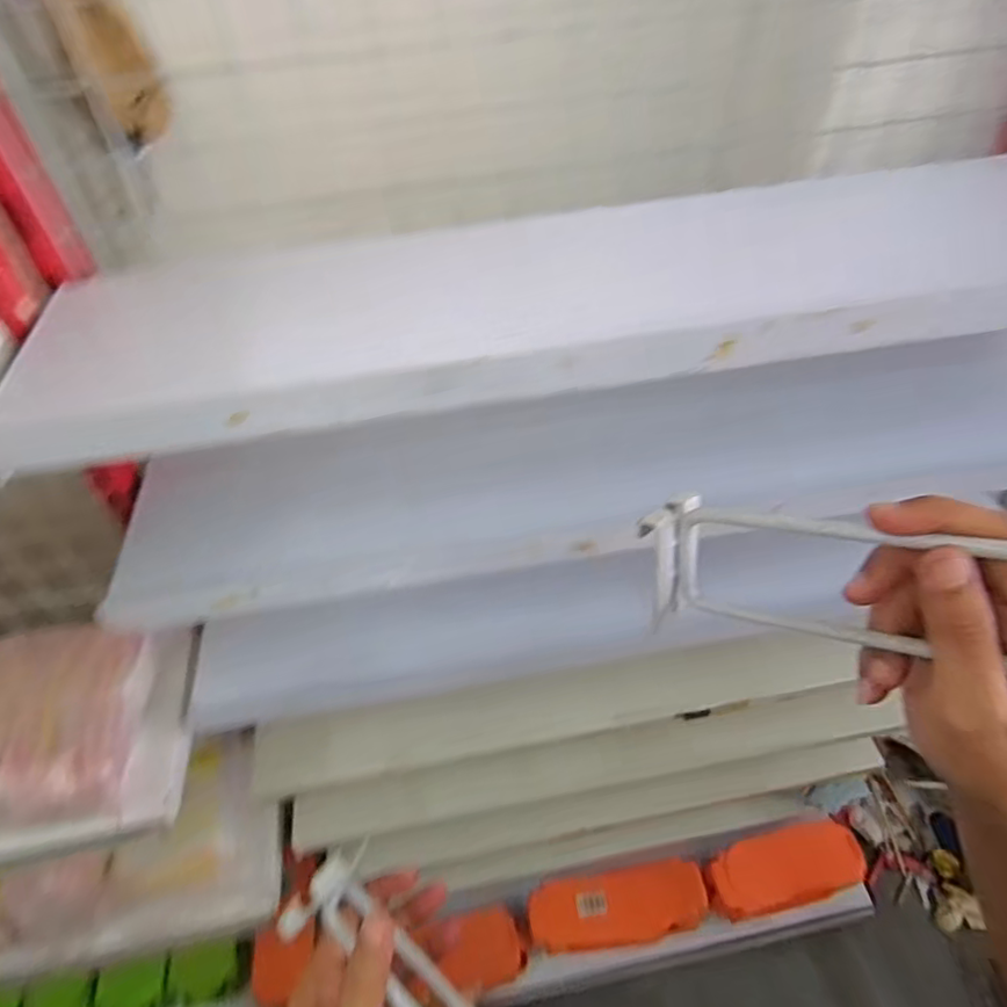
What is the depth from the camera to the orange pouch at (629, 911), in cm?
120.7
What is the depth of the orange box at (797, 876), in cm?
120.3
